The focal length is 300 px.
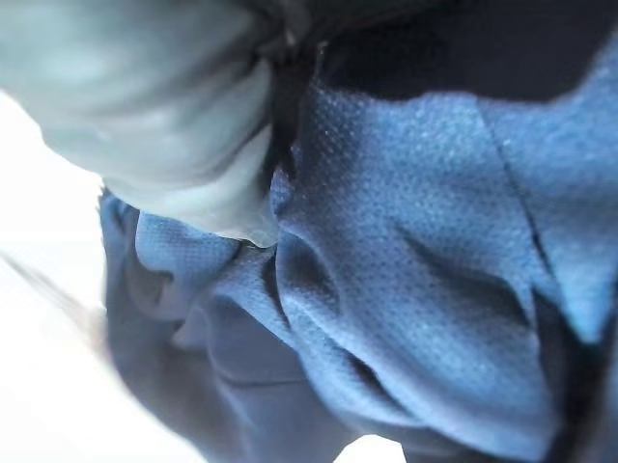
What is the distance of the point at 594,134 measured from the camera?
2.62 inches

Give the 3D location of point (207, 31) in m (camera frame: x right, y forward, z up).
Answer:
(-0.021, 0.075, 0.053)

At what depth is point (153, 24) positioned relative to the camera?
0.223ft

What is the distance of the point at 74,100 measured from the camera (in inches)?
3.10

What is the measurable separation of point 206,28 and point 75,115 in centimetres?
4.3

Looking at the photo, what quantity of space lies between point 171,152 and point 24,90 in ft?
0.121

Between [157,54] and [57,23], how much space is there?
20mm

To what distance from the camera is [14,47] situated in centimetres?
6.7

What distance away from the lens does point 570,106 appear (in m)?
0.067

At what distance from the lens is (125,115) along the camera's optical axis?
0.275 feet

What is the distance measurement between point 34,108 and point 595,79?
0.137 meters

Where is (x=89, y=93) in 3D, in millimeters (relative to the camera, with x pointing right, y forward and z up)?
(-51, 76, 38)

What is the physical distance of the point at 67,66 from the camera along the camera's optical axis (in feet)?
0.228

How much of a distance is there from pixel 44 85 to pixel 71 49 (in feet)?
0.051

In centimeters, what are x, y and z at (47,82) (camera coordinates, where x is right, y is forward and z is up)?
(-6.0, 7.4, 4.0)

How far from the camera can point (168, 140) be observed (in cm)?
9.1

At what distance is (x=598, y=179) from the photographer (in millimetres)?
67
